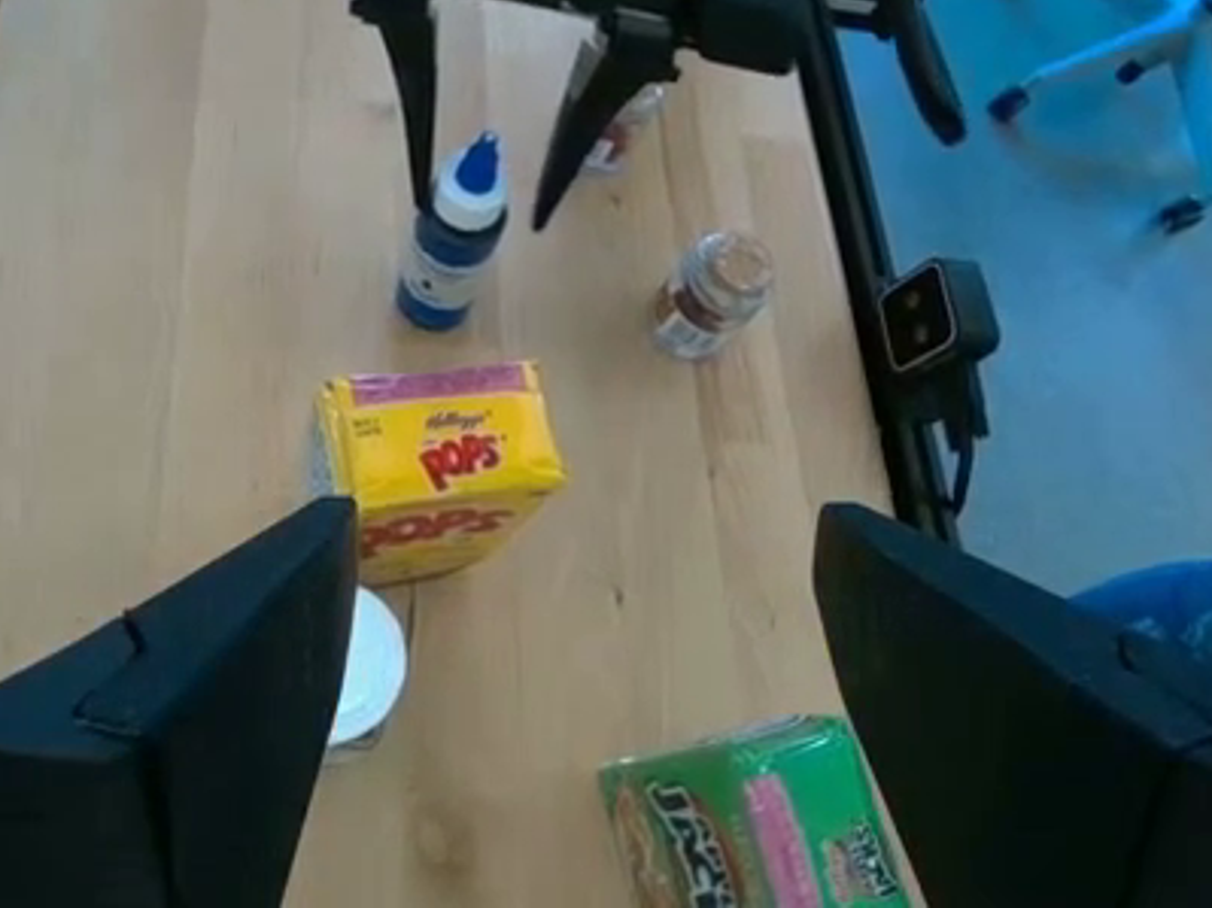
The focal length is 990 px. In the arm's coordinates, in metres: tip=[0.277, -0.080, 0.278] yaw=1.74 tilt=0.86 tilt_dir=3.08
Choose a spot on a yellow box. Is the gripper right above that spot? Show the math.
Yellow box: at (432, 438)
Spot straight below the gripper: (320, 780)
Error right in the picture ≈ 0.012 m
Error up in the picture ≈ 0.081 m
Picture right, in the arm's axes = (cos(yaw), sin(yaw)) = (cos(1.74), sin(1.74)) = (-0.168, 0.986)
Picture up, in the arm's axes = (-sin(yaw), cos(yaw)) = (-0.986, -0.168)
Move = error right * picture right + error up * picture up = 0.012 * (-0.168, 0.986) + 0.081 * (-0.986, -0.168) = (-0.082, -0.002) m
Target = tip + move = (0.277, -0.080) + (-0.082, -0.002) = (0.195, -0.082) m
Distance to move = sqrt((-0.082)^2 + (-0.002)^2) = 0.082 m
Lined up (within 0.02 m)? 0.082 >= 0.02, so no
